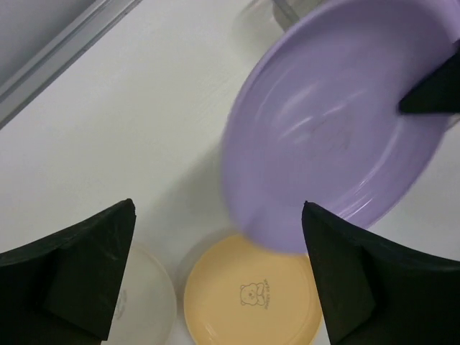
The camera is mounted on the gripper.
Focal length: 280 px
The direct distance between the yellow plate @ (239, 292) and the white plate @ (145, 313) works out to 14 centimetres.
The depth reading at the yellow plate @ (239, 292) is 41 centimetres.
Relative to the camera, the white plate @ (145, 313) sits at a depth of 41 centimetres.
